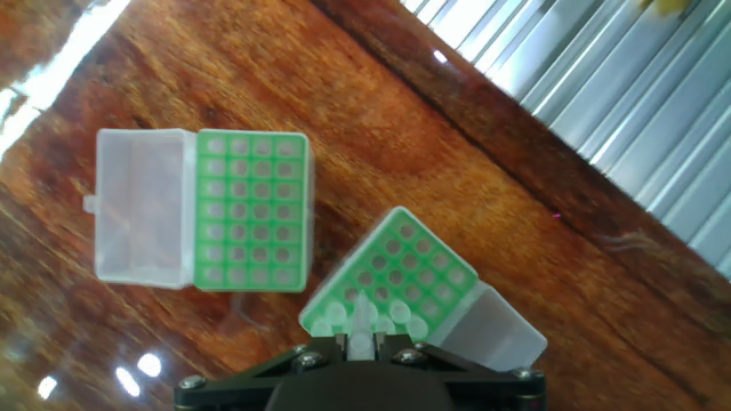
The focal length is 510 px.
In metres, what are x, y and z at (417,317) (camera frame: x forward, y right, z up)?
(0.393, 0.037, -0.089)

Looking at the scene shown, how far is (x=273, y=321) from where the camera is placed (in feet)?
1.77

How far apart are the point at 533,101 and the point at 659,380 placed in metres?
0.33

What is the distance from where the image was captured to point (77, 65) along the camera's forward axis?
0.53 metres

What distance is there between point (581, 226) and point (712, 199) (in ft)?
0.47

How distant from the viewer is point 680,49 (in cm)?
55.3

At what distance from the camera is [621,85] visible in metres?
0.55

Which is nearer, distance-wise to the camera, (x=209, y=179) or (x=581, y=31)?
(x=209, y=179)

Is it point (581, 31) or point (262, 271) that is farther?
point (581, 31)

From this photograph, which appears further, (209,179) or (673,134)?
(673,134)

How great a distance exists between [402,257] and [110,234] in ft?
0.86

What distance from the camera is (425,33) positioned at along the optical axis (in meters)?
0.54

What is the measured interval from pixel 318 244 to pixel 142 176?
0.594 ft

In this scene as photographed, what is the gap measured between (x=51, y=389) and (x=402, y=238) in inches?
16.04

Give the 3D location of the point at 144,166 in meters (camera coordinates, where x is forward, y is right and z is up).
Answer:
(0.476, -0.206, 0.032)

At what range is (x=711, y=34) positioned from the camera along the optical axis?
0.56 m

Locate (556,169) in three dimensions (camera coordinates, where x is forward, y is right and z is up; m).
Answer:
(0.547, 0.199, 0.033)

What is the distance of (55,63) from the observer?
52.7 centimetres

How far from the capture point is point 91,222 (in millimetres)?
531

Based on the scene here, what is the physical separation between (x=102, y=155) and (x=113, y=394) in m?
0.26

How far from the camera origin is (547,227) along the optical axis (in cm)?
54.6
